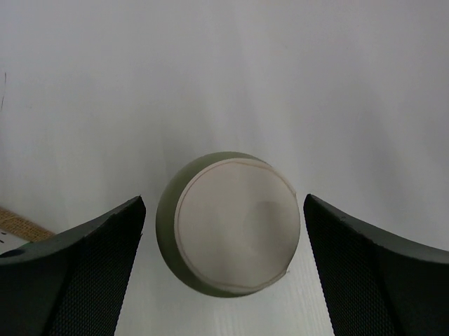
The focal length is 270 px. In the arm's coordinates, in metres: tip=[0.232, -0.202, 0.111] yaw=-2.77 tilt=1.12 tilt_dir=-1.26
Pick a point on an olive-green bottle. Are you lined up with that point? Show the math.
Olive-green bottle: at (228, 234)
Going straight down, the gripper lands at: (223, 202)
Gap right in the image ≈ -0.003 m
Gap up in the image ≈ -0.017 m
Image right, in the arm's axes = (cos(yaw), sin(yaw)) = (cos(-2.77), sin(-2.77)) = (-0.932, -0.363)
Image up, in the arm's axes = (-sin(yaw), cos(yaw)) = (0.363, -0.932)
Move = gap right * image right + gap up * image up = -0.003 * (-0.932, -0.363) + (-0.017) * (0.363, -0.932) = (-0.003, 0.017) m
Goal = tip + move = (0.232, -0.202) + (-0.003, 0.017) = (0.229, -0.185) m
Length of the move = sqrt((-0.003)^2 + 0.017^2) = 0.017 m
Lined up (within 0.02 m)? 0.017 < 0.02, so yes
